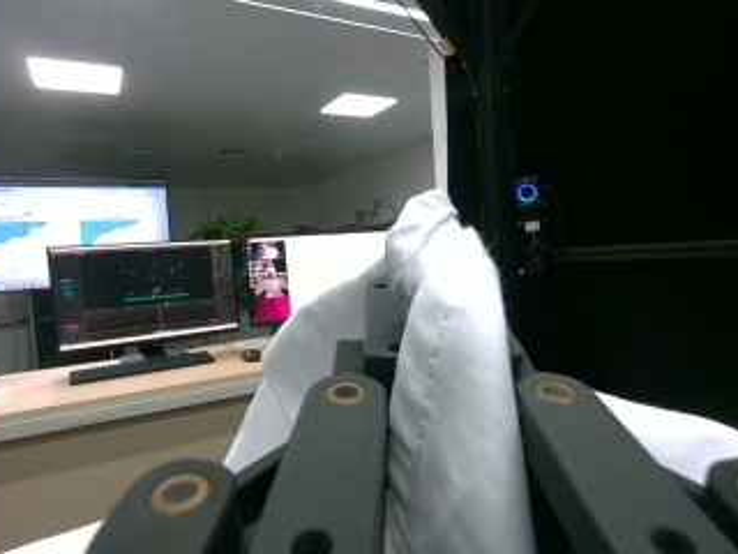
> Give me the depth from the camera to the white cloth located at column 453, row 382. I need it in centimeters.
About 7.4 cm.
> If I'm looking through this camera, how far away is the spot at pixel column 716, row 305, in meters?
Somewhere near 1.087 m.
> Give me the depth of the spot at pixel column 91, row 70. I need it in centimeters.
Around 378.8 cm.
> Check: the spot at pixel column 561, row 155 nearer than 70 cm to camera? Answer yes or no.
No
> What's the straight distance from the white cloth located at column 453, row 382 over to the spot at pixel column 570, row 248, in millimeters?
I get 1434 mm.
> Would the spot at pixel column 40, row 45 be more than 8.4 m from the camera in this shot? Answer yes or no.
No
